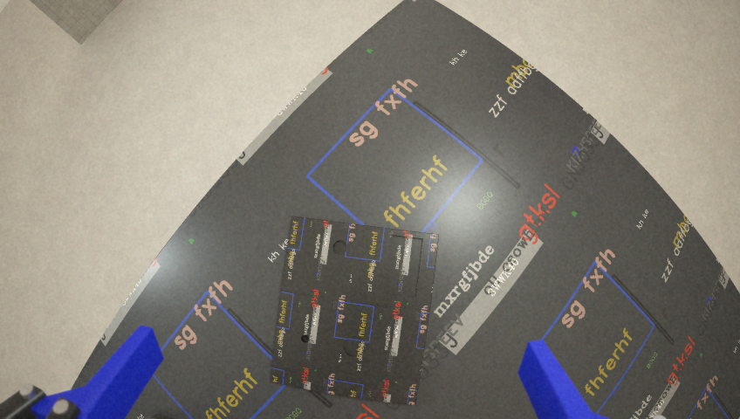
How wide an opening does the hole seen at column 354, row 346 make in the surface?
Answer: 2.2 cm
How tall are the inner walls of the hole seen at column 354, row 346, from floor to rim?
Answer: 0.4 cm
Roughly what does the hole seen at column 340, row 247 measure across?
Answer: 1.6 cm
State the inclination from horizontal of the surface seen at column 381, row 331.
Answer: 0 deg
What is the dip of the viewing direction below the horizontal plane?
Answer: 79 deg
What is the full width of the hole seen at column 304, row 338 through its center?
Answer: 0.9 cm
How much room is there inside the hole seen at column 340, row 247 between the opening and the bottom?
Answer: 0.6 cm
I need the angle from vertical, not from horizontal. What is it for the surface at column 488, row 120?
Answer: 90 deg
